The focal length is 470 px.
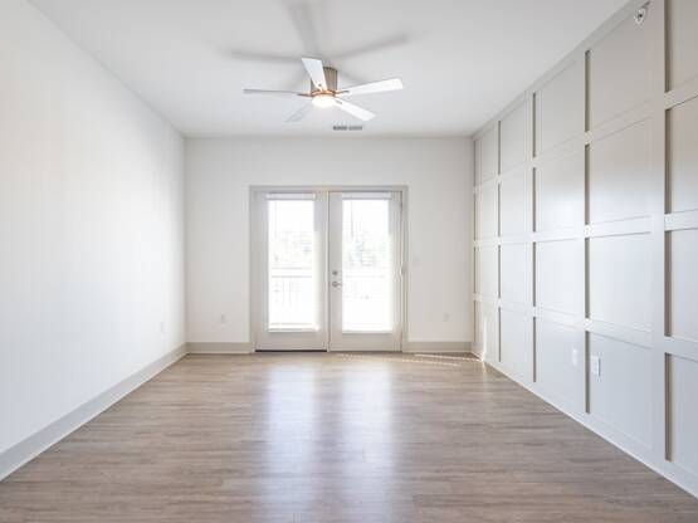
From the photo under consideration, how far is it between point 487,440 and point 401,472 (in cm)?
78

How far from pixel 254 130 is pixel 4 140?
11.0 ft

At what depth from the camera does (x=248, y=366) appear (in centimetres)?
549

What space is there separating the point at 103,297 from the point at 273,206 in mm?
2779

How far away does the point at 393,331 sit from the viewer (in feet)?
20.7

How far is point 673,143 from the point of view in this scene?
8.18 ft

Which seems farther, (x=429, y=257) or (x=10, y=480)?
(x=429, y=257)

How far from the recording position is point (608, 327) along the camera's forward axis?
10.1 ft

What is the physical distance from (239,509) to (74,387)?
1871mm

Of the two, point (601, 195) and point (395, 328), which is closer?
point (601, 195)

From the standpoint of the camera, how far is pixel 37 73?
3.10m

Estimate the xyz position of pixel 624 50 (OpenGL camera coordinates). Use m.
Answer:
(1.75, 1.34, -2.94)

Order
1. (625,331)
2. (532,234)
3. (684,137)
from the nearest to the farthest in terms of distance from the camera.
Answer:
(684,137)
(625,331)
(532,234)

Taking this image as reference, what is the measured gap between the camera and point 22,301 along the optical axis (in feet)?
9.54

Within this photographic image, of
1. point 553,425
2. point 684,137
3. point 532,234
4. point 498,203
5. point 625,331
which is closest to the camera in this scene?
point 684,137

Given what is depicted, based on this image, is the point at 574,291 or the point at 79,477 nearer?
the point at 79,477

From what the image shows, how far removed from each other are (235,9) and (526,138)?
2827 millimetres

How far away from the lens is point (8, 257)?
110 inches

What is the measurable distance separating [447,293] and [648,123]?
3.75 m

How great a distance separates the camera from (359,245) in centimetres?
632

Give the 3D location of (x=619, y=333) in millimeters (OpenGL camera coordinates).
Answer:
(1716, -459, -2938)

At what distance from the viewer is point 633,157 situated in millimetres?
2833

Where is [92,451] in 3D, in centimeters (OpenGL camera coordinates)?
(-161, -120, -307)
